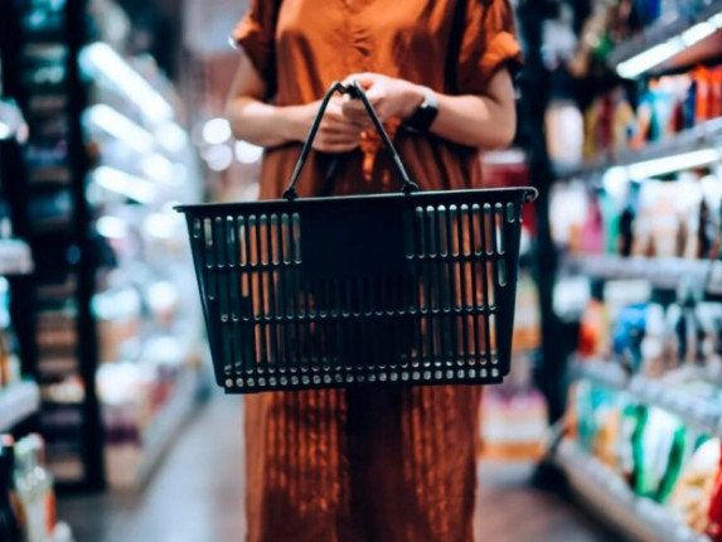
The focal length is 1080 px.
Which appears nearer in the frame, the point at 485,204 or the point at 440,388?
the point at 485,204

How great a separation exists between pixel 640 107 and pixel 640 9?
322 millimetres

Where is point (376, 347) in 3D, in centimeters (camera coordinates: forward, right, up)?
(132, 2, -9)

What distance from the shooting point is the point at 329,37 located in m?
1.63

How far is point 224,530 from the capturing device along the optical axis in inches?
158

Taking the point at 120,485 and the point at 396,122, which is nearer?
the point at 396,122

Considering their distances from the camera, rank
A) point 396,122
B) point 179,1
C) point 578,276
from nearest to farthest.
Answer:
point 396,122 < point 578,276 < point 179,1

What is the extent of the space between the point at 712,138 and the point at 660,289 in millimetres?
1290

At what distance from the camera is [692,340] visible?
3.20 metres

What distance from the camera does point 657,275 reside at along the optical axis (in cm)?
332

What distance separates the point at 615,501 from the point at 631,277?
0.75m

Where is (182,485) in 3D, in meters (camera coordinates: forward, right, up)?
(4.97, -0.82, -0.98)

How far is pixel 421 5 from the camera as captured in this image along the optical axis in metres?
1.62

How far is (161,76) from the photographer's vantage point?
858cm

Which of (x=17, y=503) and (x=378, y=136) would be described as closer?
(x=378, y=136)

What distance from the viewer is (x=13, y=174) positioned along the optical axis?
10.9 ft

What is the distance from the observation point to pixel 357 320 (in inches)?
52.1

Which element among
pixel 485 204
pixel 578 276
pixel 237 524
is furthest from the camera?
pixel 578 276

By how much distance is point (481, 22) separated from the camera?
1.66 meters

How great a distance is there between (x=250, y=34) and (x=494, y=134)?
419 millimetres

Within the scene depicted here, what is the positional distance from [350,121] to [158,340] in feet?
19.5

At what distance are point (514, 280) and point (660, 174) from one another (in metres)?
2.68

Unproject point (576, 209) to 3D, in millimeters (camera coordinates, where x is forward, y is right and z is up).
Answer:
(4690, 931, 264)
